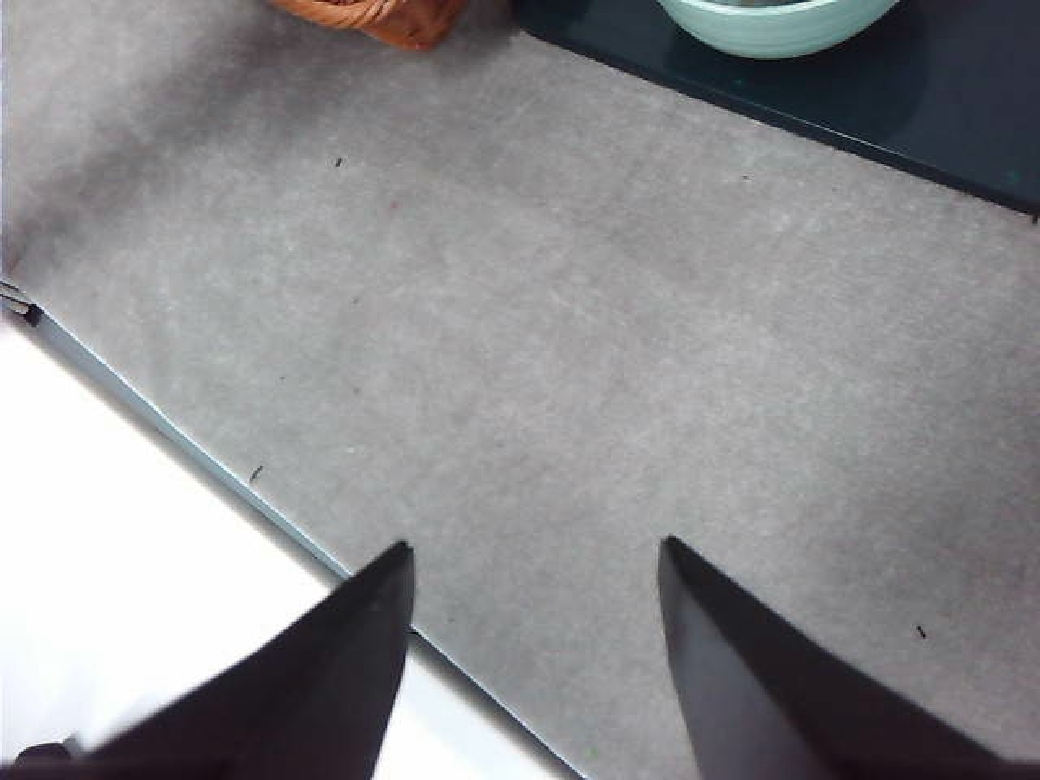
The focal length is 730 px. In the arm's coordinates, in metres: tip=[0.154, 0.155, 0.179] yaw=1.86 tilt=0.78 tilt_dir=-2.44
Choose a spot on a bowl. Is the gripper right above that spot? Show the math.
Bowl: pixel (771, 25)
Spot straight below the gripper: (691, 604)
Offset right in the image ≈ 0.048 m
Offset up in the image ≈ 0.188 m
Image right, in the arm's axes = (cos(yaw), sin(yaw)) = (cos(1.86), sin(1.86)) = (-0.285, 0.958)
Image up, in the arm's axes = (-sin(yaw), cos(yaw)) = (-0.958, -0.285)
Move = offset right × image right + offset up × image up = 0.048 × (-0.285, 0.958) + 0.188 × (-0.958, -0.285) = (-0.194, -0.008) m
Goal = tip + move = (0.154, 0.155) + (-0.194, -0.008) = (-0.040, 0.147) m
Length of the move = √((-0.194)² + (-0.008)²) = 0.194 m
Lined up (within 0.02 m)? 0.194 ≥ 0.02, so no
